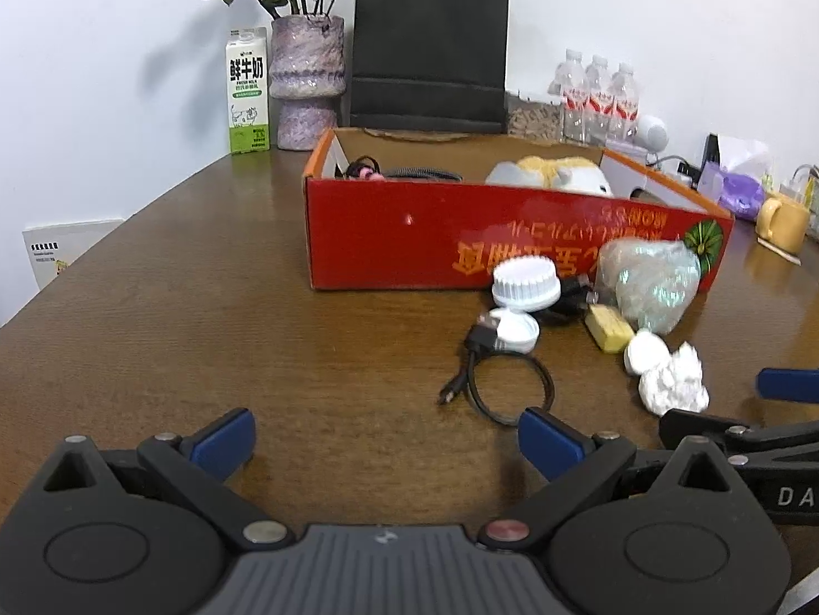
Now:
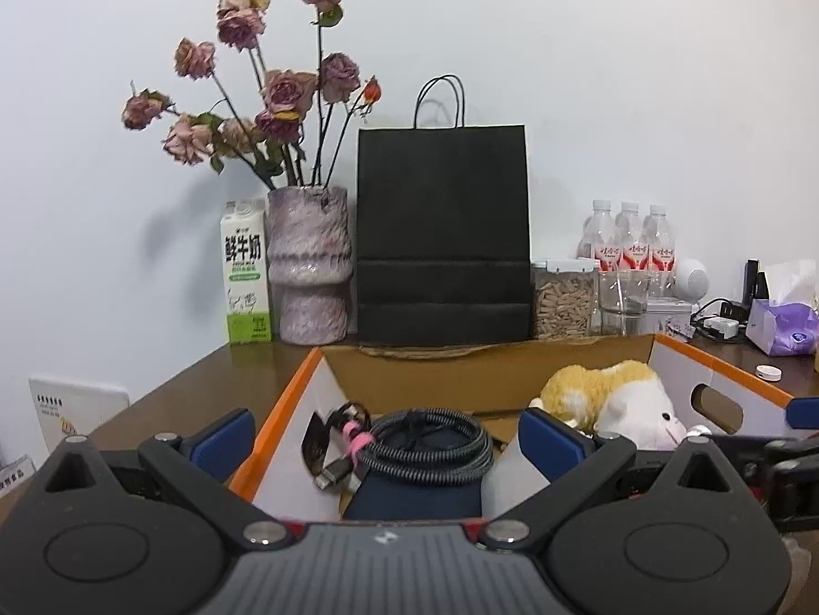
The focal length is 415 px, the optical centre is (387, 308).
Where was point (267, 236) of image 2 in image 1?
[269, 58]
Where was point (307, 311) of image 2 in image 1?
[305, 120]
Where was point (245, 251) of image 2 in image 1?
[249, 72]
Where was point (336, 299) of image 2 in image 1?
[330, 111]
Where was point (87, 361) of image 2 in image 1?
[84, 197]
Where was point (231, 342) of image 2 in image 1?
[232, 152]
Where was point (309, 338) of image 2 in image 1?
[305, 144]
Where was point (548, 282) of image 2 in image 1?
[519, 108]
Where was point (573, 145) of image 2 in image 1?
[553, 2]
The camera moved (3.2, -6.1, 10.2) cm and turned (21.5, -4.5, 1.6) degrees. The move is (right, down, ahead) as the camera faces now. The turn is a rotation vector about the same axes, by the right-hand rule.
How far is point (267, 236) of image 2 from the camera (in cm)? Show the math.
In image 1: (269, 58)
Lens distortion: too large to triangulate
Depth by eye: about 65.7 cm
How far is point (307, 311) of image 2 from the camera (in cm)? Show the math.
In image 1: (305, 120)
Lens distortion: too large to triangulate
Depth by eye: about 63.6 cm
